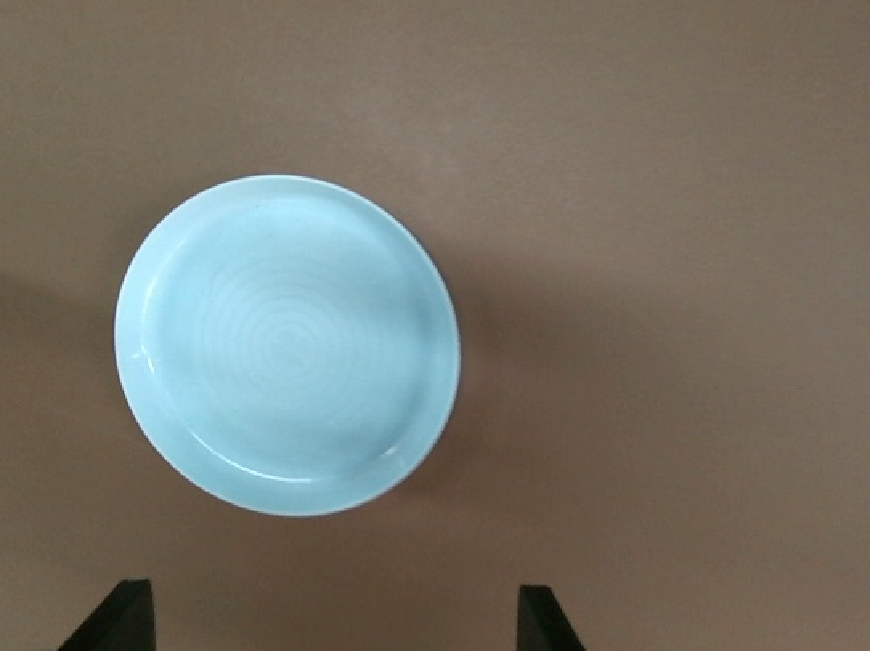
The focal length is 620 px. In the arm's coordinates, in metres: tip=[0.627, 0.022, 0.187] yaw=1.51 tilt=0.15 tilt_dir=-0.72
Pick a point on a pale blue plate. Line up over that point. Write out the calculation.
Pale blue plate: pixel (288, 343)
Going straight down, the gripper lands at: (390, 404)
Offset right in the image ≈ -0.056 m
Offset up in the image ≈ 0.034 m
Image right, in the arm's axes = (cos(yaw), sin(yaw)) = (cos(1.51), sin(1.51)) = (0.061, 0.998)
Image up, in the arm's axes = (-sin(yaw), cos(yaw)) = (-0.998, 0.061)
Move = offset right × image right + offset up × image up = -0.056 × (0.061, 0.998) + 0.034 × (-0.998, 0.061) = (-0.037, -0.054) m
Goal = tip + move = (0.627, 0.022) + (-0.037, -0.054) = (0.590, -0.032) m
Distance to move = √((-0.037)² + (-0.054)²) = 0.065 m
Already lined up (within 0.02 m)? 0.065 ≥ 0.02, so no
